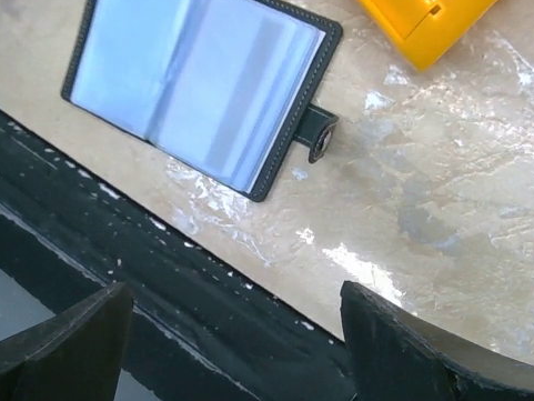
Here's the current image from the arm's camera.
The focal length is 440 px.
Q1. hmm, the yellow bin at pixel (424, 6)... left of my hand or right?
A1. That's right.

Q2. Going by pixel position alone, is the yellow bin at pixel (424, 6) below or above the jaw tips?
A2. In the picture, the yellow bin at pixel (424, 6) is above the jaw tips.

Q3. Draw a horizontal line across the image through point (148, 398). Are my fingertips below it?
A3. No.

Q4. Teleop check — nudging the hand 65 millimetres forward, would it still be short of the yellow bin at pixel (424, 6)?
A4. yes

